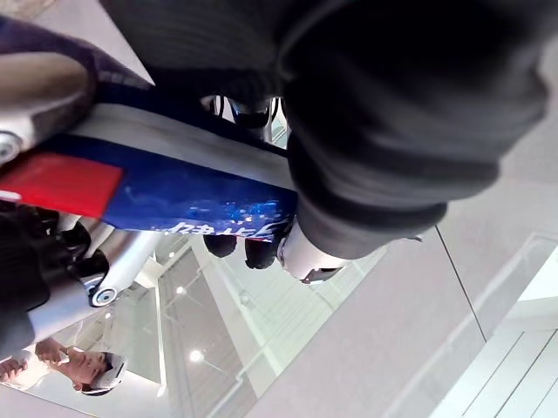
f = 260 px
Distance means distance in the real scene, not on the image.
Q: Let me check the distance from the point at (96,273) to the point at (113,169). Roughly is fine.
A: ~9 centimeters
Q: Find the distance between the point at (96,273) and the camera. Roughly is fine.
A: ~15 centimeters
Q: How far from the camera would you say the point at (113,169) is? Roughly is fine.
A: ~9 centimeters
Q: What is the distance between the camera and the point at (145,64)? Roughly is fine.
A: ~7 centimeters
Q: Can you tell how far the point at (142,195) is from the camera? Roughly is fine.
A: ~10 centimeters
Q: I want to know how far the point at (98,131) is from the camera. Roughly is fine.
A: ~9 centimeters
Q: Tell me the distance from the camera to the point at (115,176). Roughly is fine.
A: ~9 centimeters
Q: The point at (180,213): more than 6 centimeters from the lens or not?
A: Yes
